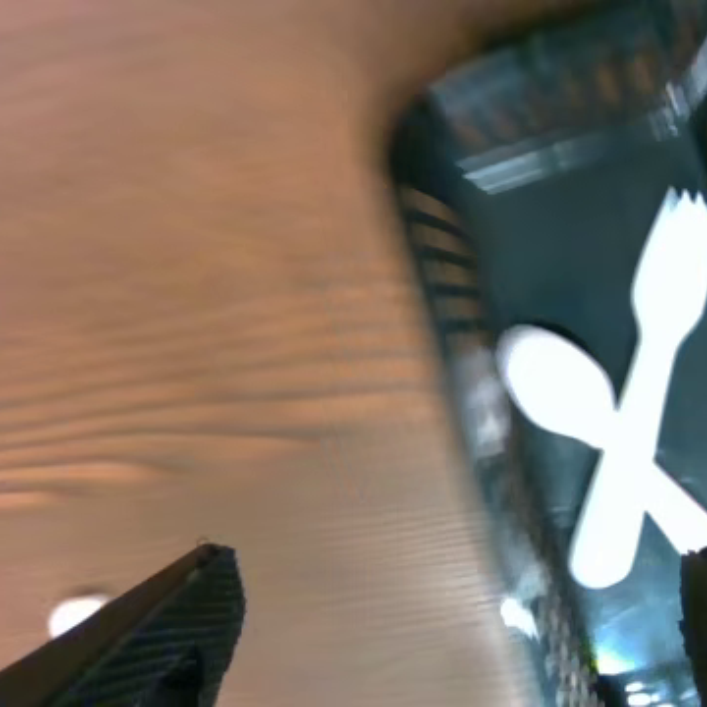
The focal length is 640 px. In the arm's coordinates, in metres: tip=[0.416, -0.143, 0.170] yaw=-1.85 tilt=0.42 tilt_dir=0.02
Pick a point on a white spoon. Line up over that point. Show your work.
White spoon: pixel (556, 381)
Going straight down, the gripper lands at: (494, 436)
Error right in the image ≈ 0.022 m
Error up in the image ≈ 0.013 m
Image right, in the arm's axes = (cos(yaw), sin(yaw)) = (cos(-1.85), sin(-1.85)) = (-0.276, -0.961)
Image up, in the arm's axes = (-sin(yaw), cos(yaw)) = (0.961, -0.276)
Move = error right × image right + error up × image up = 0.022 × (-0.276, -0.961) + 0.013 × (0.961, -0.276) = (0.006, -0.025) m
Target = tip + move = (0.416, -0.143) + (0.006, -0.025) = (0.422, -0.168) m
Length of the move = √(0.006² + (-0.025)²) = 0.026 m
Already lined up (within 0.02 m)? 0.026 ≥ 0.02, so no
